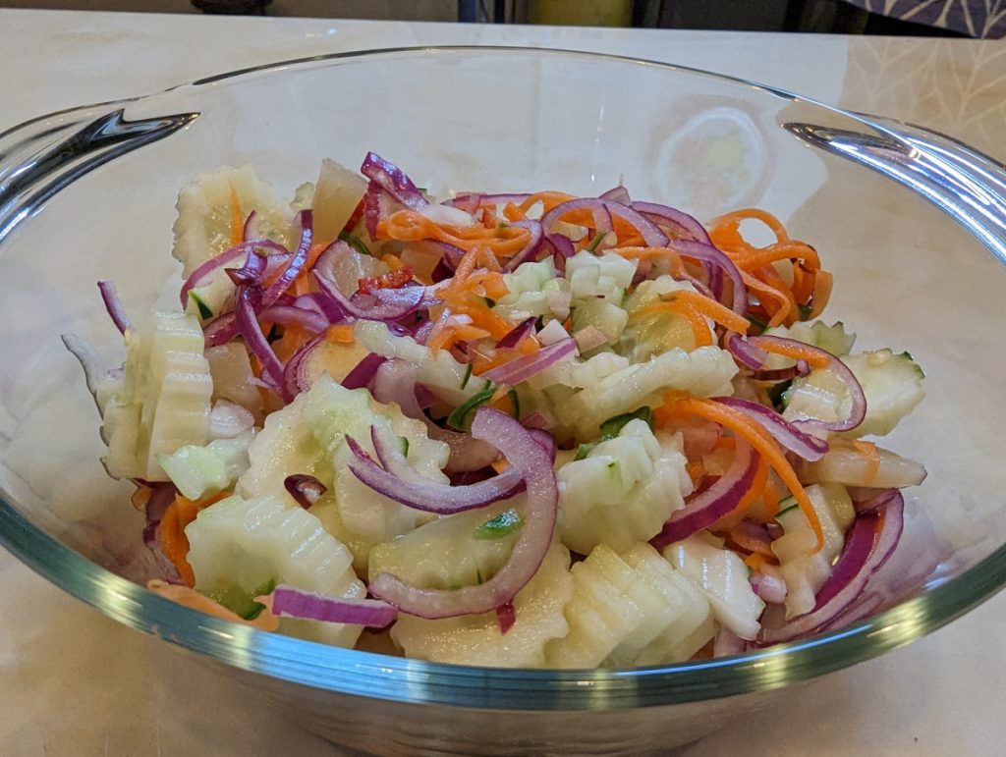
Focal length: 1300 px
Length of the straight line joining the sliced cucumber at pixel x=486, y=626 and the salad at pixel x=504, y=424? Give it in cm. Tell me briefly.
Around 5.1 centimeters.

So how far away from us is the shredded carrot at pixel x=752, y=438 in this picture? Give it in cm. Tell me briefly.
Somewhere near 31.0 centimeters.

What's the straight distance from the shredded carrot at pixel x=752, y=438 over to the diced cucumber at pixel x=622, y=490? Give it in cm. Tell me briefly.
About 4.2 centimeters.

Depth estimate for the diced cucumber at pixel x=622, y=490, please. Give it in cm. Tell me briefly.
28.6 centimeters from the camera.

